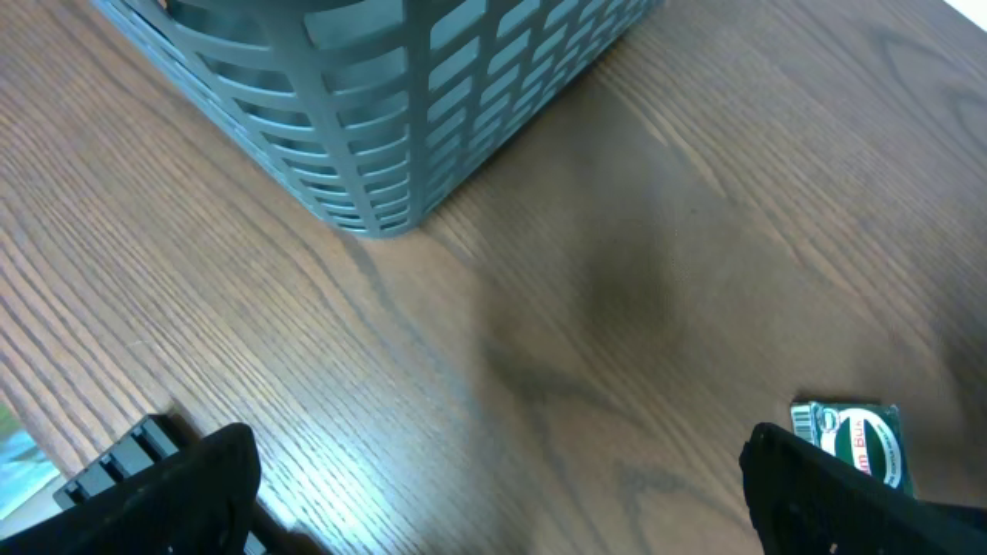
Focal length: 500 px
Question: How far forward must the end effector still travel before its fingertips draw even with the teal packet at pixel (855, 430)?
Answer: about 18 centimetres

Question: Measure the sideways offset of the basket at pixel (367, 93) from the jaws.
Answer: 4 centimetres left

Question: What is the forward (approach-axis) distance from the jaw tips to the basket at pixel (367, 93)?
Answer: about 10 centimetres

Question: Is moving up or moving down in the wrist cam view what aims the gripper at the basket at pixel (367, 93)?
Answer: up

Question: Is the teal packet at pixel (855, 430) on the left or right of the gripper as seen in the photo?
Answer: right

